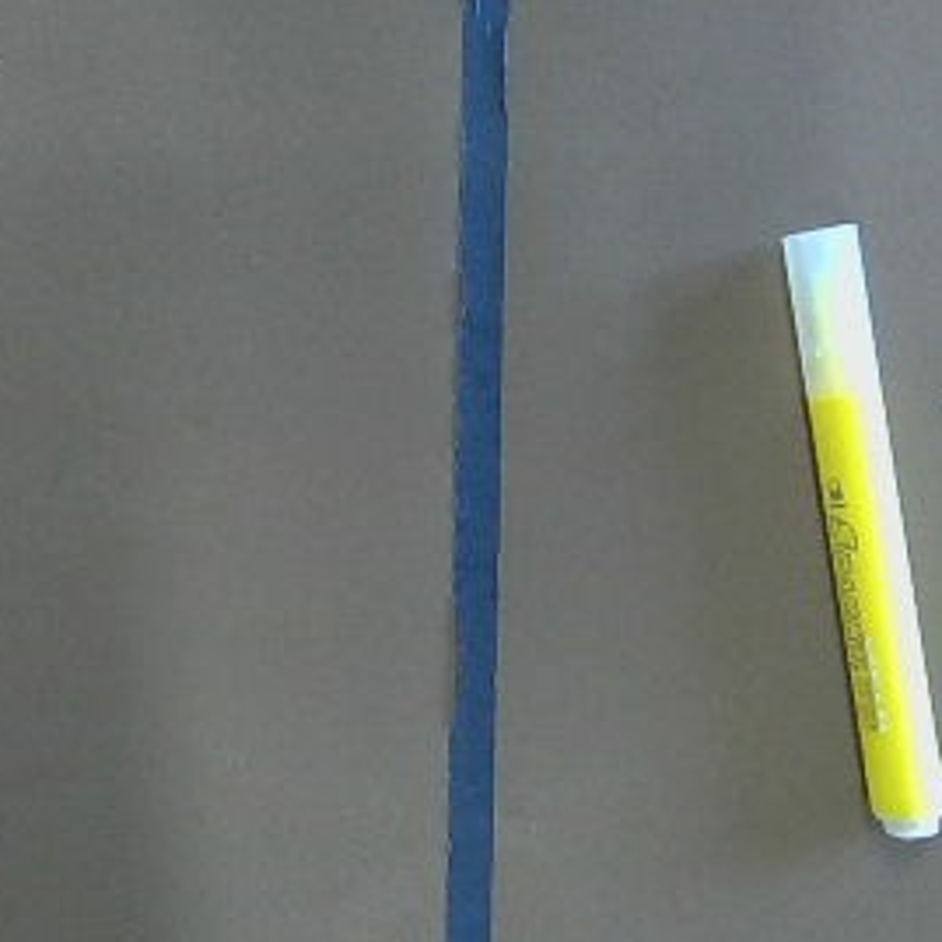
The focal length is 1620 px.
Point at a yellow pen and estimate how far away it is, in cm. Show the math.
Pixel: (856, 485)
Opposite edges: (818, 232), (912, 838)
Apparent span = √((912 - 818)² + (838 - 232)²) = 613 px
Physical span ≈ 13.3 cm
Distance from the camera = focal length × physical span / apparent span = 1620 × 13.3 / 613 = 35.1 cm
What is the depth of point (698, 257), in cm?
35.2
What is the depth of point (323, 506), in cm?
35.8
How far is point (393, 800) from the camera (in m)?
0.361
